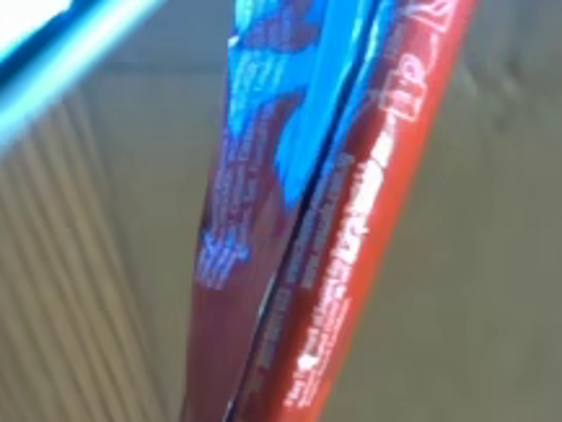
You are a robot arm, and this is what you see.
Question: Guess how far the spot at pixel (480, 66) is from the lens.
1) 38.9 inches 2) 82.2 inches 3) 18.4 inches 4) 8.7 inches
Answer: 4) 8.7 inches

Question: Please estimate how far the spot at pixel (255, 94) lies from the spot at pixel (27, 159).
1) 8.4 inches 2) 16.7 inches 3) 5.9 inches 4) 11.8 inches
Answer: 3) 5.9 inches

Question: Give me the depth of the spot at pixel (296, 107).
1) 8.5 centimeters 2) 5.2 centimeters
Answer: 1) 8.5 centimeters

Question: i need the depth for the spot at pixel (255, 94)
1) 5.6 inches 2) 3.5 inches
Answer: 2) 3.5 inches

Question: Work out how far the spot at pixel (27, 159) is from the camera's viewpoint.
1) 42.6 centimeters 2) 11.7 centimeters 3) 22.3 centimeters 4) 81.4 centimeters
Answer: 3) 22.3 centimeters

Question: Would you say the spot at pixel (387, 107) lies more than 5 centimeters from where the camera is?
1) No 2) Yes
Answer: 2) Yes

